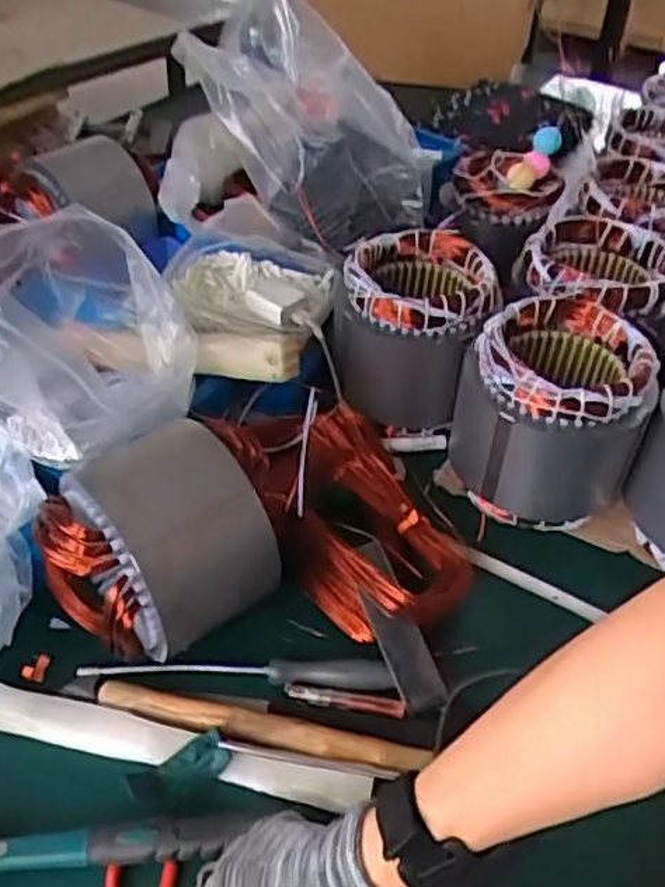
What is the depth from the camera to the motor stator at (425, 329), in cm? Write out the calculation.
Edge pixels: (415, 228), (415, 431)
Real size across the line of sight ≈ 20.0 cm
Apparent size = 431 − 228 = 203 px
Focal length ≈ 810 px
Distance from the camera = focal length × real size ÷ apparent size = 810 × 20.0 ÷ 203 = 79.8 cm
